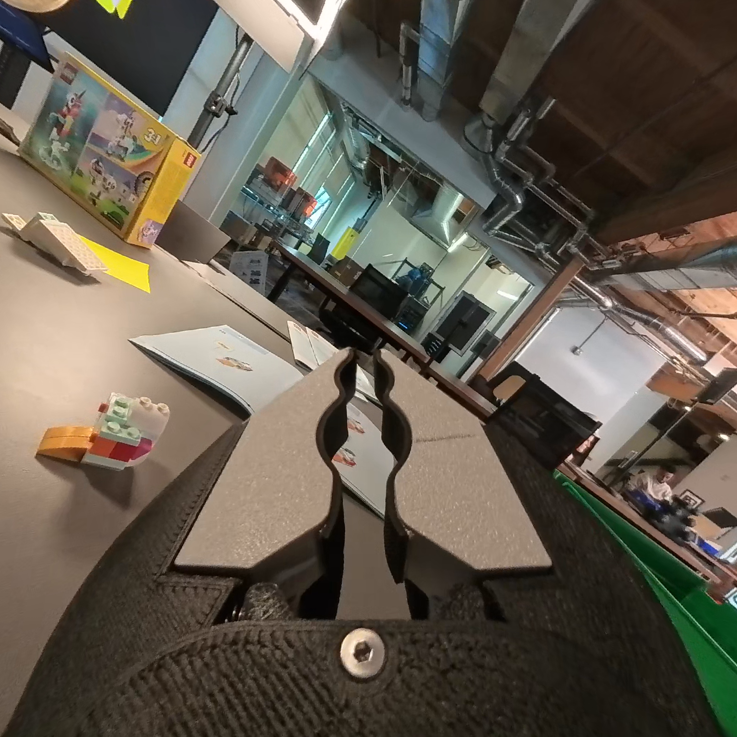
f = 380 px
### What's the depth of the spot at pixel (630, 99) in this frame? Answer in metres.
about 3.411 m

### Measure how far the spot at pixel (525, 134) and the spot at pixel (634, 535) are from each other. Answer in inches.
about 181.3 in

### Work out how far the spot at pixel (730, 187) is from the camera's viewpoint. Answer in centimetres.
about 287.0 cm

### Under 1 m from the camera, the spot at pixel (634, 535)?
yes

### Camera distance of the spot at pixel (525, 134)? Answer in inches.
about 158.6 in

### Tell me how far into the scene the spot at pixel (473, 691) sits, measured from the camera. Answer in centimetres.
about 4.5 cm

